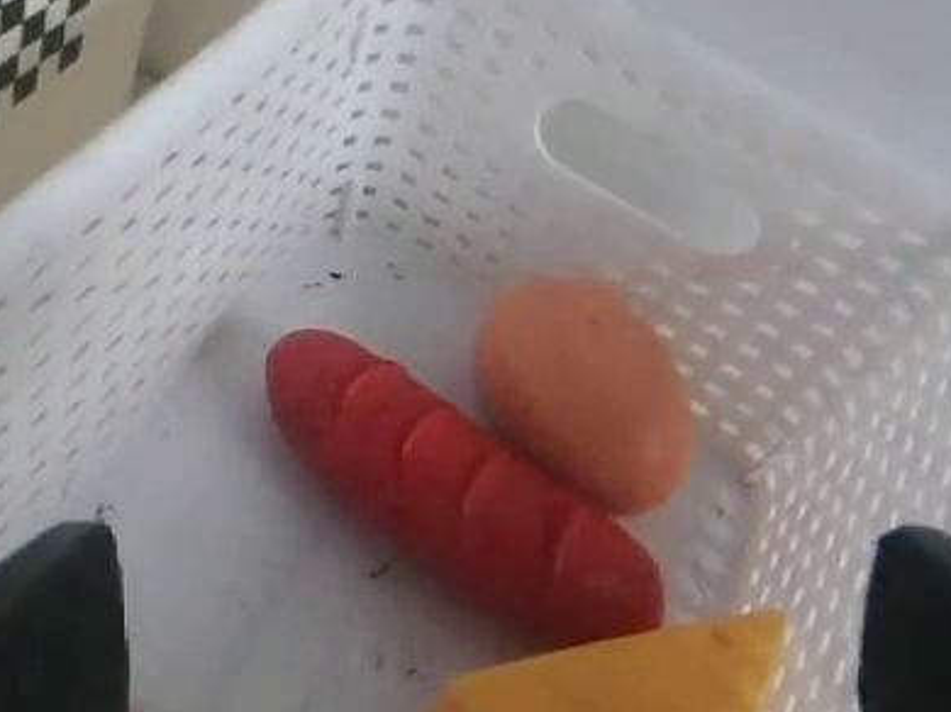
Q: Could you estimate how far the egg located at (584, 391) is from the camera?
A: 0.26 m
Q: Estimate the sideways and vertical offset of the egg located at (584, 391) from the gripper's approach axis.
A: right: 0.02 m, down: 0.04 m
